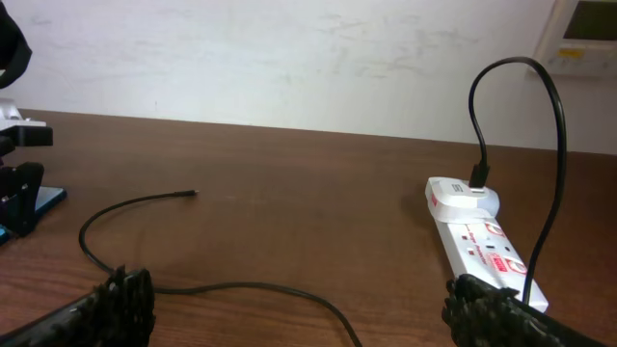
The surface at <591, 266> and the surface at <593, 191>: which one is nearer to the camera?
surface at <591, 266>
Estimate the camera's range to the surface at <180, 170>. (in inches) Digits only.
18.6
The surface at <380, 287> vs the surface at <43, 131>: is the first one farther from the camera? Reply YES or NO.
NO
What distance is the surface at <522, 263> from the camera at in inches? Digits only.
12.0
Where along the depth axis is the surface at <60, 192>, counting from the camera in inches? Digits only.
15.5
